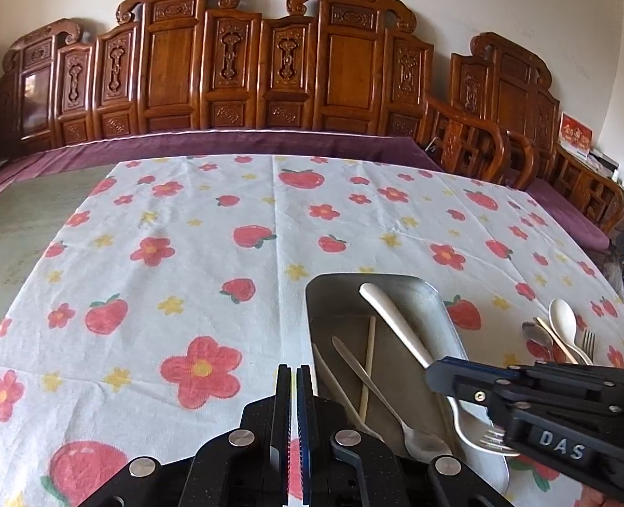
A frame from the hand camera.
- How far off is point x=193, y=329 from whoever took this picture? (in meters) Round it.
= 0.27
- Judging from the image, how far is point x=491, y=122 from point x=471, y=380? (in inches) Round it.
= 35
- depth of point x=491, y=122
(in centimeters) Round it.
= 77
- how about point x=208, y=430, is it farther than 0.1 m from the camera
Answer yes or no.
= Yes
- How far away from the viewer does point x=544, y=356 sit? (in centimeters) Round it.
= 29
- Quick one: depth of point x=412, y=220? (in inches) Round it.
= 19
